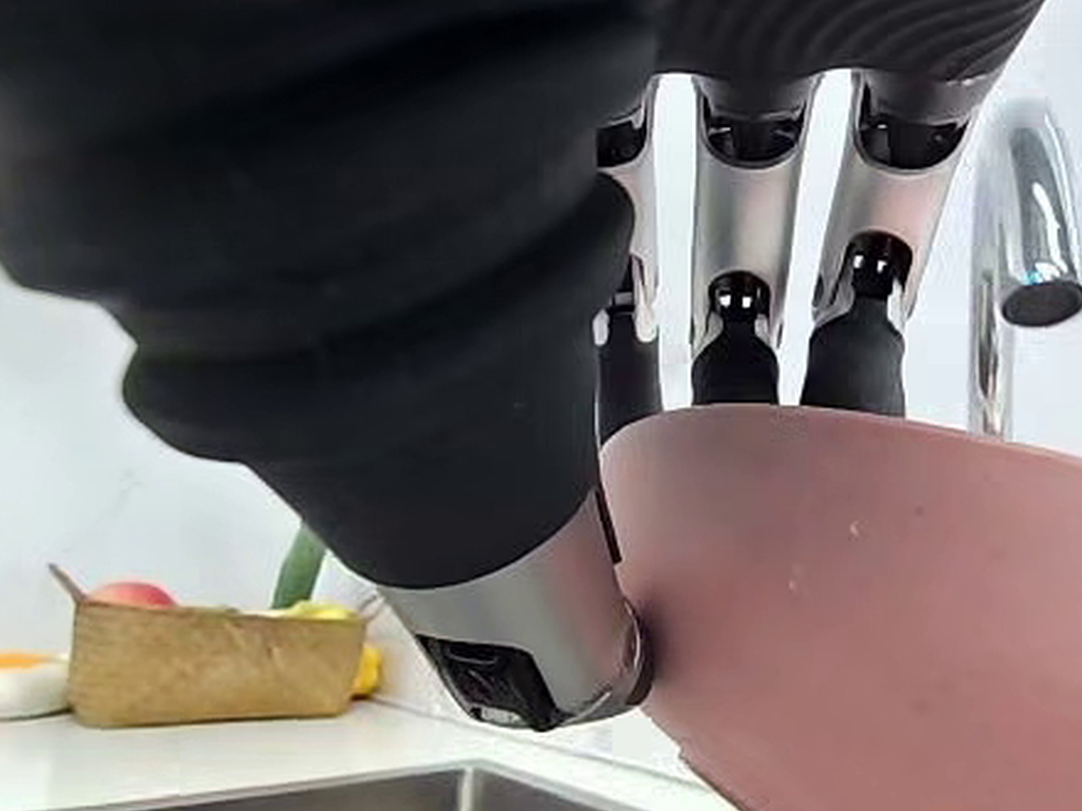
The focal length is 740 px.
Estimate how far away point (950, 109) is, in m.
0.11
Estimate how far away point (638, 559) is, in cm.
10.5
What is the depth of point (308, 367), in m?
0.06
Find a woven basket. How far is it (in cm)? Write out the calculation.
Position in the image: (212, 667)
Edge pixels: (72, 647), (374, 687)
Size in pixels = √((374 − 72)² + (687 − 647)²) = 305 px
Real size ≈ 31.1 cm
Depth = focal length × real size ÷ size in pixels = 740 × 31.1 ÷ 305 = 75.5 cm
